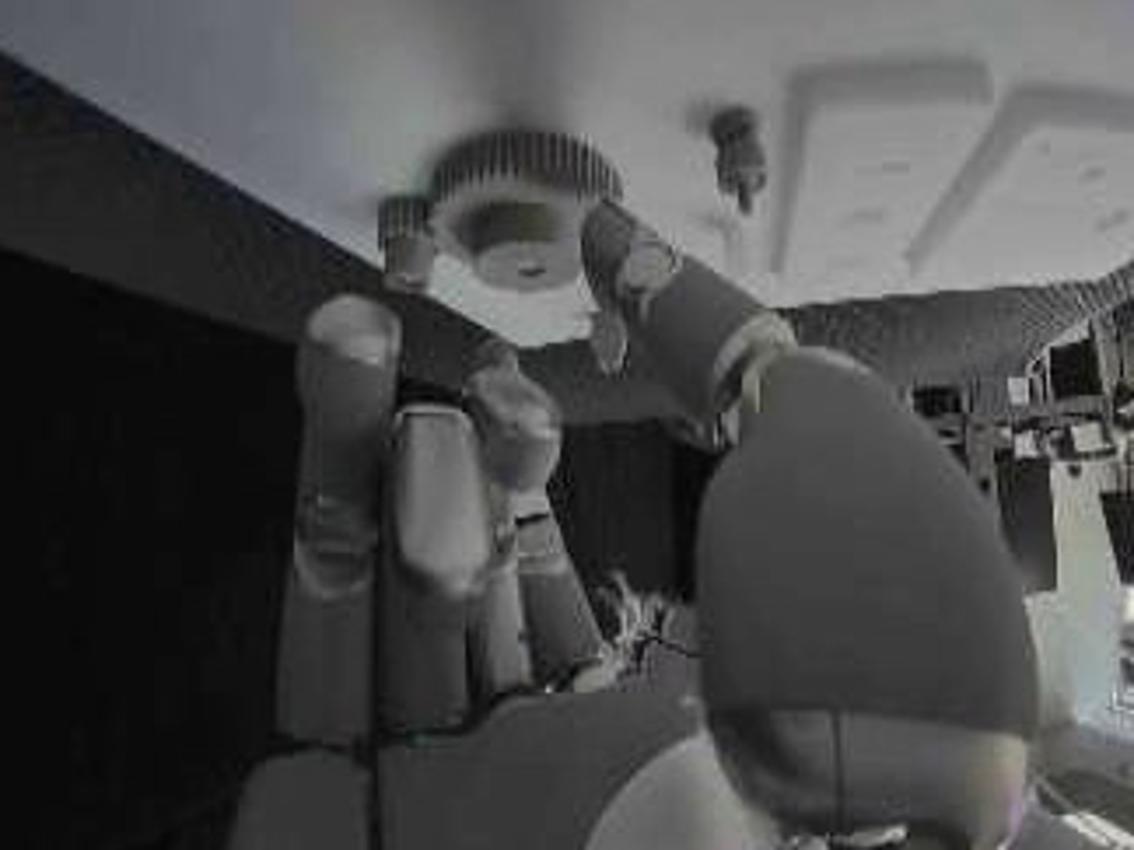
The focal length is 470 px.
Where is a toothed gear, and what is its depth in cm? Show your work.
Position in the image: (509, 204)
Opposite edges: (479, 275), (552, 135)
Apparent size = √((552 - 479)² + (275 - 135)²) = 158 px
Real size ≈ 4.1 cm
Distance = focal length × real size / apparent size = 470 × 4.1 / 158 = 12.2 cm
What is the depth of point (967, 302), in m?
0.254
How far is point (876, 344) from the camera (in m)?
0.351
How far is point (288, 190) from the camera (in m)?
0.123
